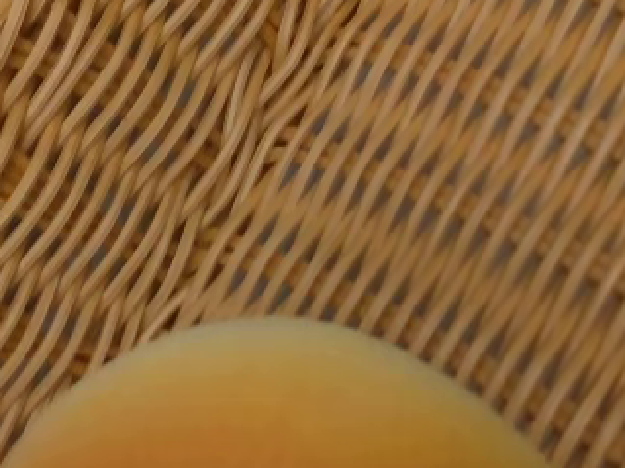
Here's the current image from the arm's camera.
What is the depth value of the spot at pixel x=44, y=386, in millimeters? 211
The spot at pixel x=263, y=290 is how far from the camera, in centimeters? 22.2
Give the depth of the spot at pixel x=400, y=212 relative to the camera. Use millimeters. 220
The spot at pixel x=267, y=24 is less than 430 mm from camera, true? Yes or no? Yes
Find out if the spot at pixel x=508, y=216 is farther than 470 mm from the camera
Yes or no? No
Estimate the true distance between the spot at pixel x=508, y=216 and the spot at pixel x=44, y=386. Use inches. 3.5
